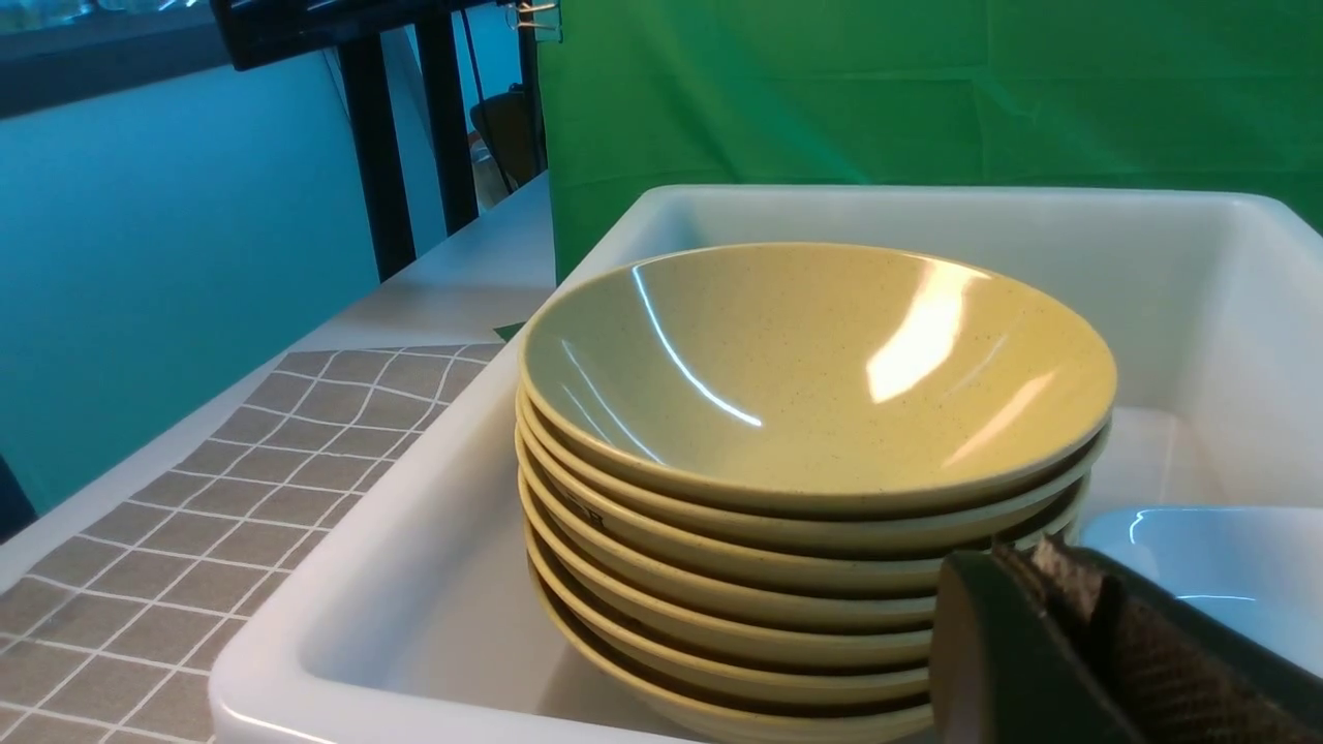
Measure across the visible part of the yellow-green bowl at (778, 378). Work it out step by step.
True size ≈ 21.5 cm
Opposite edges: (521, 369), (1114, 392)
Apparent size = √((1114 − 521)² + (392 − 369)²) = 593 px
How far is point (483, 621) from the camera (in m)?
0.379
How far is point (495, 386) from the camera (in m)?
0.404
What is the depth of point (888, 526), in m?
0.284
